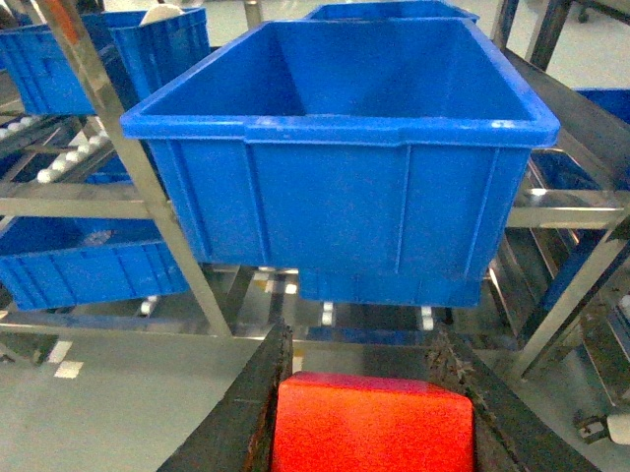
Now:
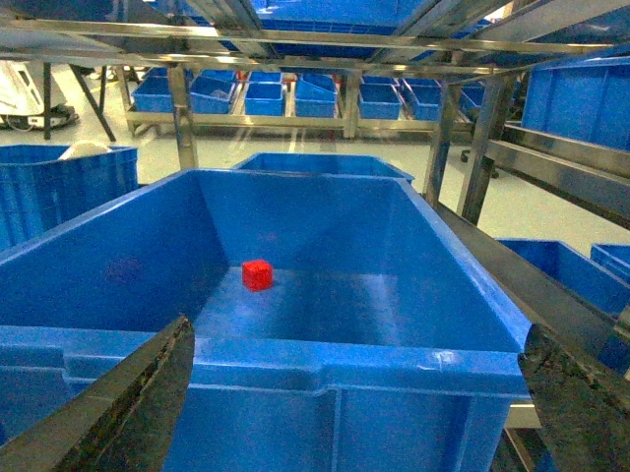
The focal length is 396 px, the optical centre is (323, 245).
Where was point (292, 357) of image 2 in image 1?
[381, 122]
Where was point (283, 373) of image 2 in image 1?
[376, 130]
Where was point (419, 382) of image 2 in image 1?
[462, 135]
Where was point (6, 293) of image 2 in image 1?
[179, 109]
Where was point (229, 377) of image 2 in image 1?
[344, 134]
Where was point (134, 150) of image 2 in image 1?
[203, 11]
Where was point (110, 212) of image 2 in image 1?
[222, 57]
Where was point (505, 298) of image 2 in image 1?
[535, 94]
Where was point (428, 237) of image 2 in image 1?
[484, 64]
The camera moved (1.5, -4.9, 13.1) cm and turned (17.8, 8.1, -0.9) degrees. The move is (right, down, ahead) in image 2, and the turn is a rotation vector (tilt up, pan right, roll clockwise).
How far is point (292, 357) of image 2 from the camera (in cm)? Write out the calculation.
In image 1: (381, 122)
Lens distortion: small
Corrected for the turn = (381, 122) rotated by (-17.8, -8.1, 0.9) degrees = (324, 250)
Parallax in y = 250 - 357 = -107 px
Pixels from centre = 250 - 245 = 5 px
Depth = (focal length · move down - pixels from centre · move ahead) / parallax = (396 · (-4.9) - 5 · 13.1) / (-107) = (-1940.4 - 65.5) / (-107) = -2005.9 / (-107) = 18.7 cm
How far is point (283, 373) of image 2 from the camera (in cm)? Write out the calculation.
In image 1: (376, 130)
Lens distortion: small
Corrected for the turn = (376, 130) rotated by (-17.8, -8.1, 0.9) degrees = (319, 257)
Parallax in y = 257 - 373 = -116 px
Pixels from centre = 257 - 245 = 12 px
Depth = (focal length · move down - pixels from centre · move ahead) / parallax = (396 · (-4.9) - 12 · 13.1) / (-116) = (-1940.4 - 157.2) / (-116) = -2097.6 / (-116) = 18.1 cm
